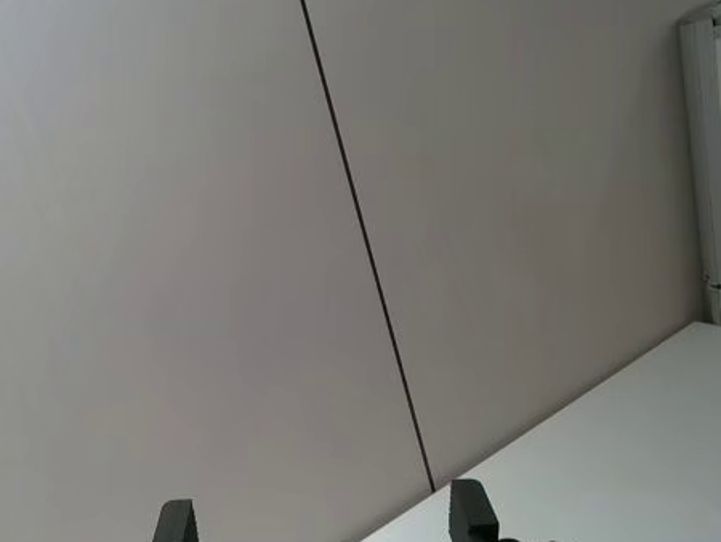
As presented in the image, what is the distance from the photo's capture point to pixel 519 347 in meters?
0.668

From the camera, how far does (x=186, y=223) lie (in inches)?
18.20

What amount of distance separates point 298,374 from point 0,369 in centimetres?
22.9

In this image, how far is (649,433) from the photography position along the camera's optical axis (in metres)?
0.629

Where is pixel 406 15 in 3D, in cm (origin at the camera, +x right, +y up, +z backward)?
(3.7, 21.7, -55.1)

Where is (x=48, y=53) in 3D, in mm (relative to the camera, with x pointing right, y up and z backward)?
(-205, 143, -401)

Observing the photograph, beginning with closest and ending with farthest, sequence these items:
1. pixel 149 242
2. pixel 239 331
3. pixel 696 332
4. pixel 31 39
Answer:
1. pixel 31 39
2. pixel 149 242
3. pixel 239 331
4. pixel 696 332

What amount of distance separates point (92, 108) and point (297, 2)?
0.599ft

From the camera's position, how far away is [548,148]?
0.658 m

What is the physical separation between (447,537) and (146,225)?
365 millimetres

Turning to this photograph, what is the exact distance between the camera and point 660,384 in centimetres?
70.6

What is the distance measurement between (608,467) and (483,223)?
0.253m

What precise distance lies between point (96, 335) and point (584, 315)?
51.6cm

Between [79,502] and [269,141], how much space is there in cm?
30.5

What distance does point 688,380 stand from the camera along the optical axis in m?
0.702

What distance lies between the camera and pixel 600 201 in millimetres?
709

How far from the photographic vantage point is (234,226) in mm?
484

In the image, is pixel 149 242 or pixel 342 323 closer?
pixel 149 242

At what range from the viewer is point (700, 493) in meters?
0.540

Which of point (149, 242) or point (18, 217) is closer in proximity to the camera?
point (18, 217)

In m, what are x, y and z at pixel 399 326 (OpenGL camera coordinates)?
(0.034, -0.051, -0.581)

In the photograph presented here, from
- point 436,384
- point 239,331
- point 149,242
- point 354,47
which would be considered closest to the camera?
point 149,242

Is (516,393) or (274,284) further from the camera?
(516,393)
